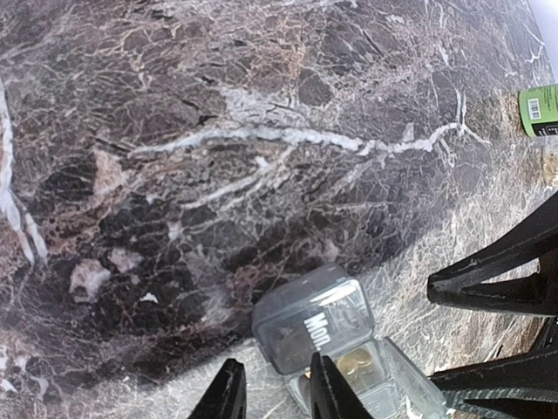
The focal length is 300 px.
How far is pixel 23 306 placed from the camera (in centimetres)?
7.6

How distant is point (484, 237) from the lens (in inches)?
7.09

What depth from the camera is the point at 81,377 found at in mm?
84

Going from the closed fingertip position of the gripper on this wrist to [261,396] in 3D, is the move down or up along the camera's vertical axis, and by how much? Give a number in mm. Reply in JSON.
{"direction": "down", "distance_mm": 27}

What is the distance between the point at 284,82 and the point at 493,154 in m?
0.180

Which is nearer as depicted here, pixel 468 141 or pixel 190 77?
pixel 190 77

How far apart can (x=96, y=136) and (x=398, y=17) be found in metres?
0.165

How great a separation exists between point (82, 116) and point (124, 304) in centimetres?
6.5

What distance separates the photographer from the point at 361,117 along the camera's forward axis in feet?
0.415

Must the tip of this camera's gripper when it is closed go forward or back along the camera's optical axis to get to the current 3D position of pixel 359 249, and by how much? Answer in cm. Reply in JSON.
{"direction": "forward", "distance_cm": 3.7}

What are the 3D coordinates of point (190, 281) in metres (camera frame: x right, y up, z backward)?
(-0.028, -0.025, -0.100)

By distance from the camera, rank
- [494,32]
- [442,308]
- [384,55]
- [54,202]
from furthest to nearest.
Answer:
[494,32], [442,308], [384,55], [54,202]

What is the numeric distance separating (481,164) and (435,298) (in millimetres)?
121

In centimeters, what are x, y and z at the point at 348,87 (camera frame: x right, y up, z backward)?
(3.4, 5.5, -12.3)

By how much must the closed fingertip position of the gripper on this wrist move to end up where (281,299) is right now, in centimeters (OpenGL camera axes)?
(0.1, 2.4, -0.6)

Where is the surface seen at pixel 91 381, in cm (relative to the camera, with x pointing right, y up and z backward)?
(-6.7, -6.4, -8.6)

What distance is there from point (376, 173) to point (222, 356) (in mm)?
103

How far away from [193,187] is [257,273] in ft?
0.130

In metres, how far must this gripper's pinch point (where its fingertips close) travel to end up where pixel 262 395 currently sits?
0.036

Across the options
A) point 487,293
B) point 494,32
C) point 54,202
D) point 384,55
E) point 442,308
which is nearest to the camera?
point 54,202

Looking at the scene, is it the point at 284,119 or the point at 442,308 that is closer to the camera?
the point at 284,119

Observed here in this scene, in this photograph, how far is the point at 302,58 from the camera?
0.372ft

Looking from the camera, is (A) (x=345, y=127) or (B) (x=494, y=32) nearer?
(A) (x=345, y=127)

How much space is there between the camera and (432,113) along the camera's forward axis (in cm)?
14.8

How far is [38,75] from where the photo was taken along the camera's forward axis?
74 millimetres

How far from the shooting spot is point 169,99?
0.094 meters

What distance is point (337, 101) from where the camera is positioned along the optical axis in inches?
4.77
